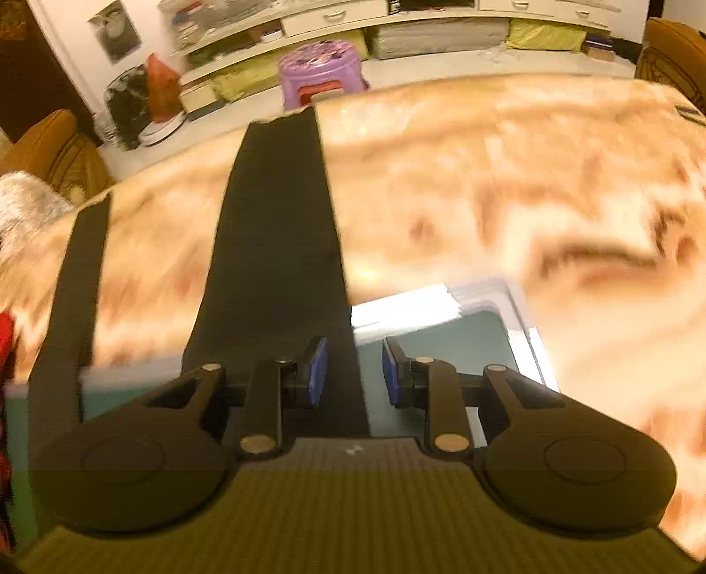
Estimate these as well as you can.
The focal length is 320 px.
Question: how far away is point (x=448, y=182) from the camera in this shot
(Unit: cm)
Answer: Around 24.4 centimeters.

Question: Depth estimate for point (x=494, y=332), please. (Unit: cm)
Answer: Somewhere near 16.6 centimeters.

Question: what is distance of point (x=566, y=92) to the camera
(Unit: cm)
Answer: The depth is 29.7 centimeters.

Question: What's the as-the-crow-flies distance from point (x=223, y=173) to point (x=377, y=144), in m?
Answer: approx 0.155 meters

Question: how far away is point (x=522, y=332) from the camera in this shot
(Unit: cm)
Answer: The camera is 16.3 centimeters from point (x=522, y=332).

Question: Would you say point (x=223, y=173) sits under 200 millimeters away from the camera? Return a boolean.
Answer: False

